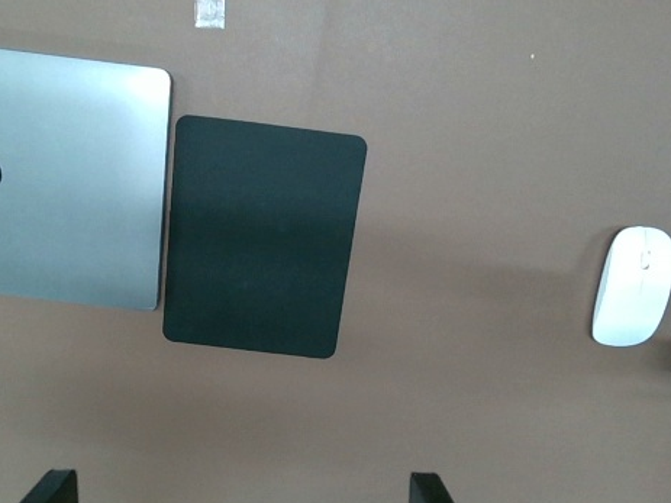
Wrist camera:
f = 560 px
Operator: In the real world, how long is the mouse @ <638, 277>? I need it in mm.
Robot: 109 millimetres, roughly.
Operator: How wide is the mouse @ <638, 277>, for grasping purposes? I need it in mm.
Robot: Close to 61 millimetres.
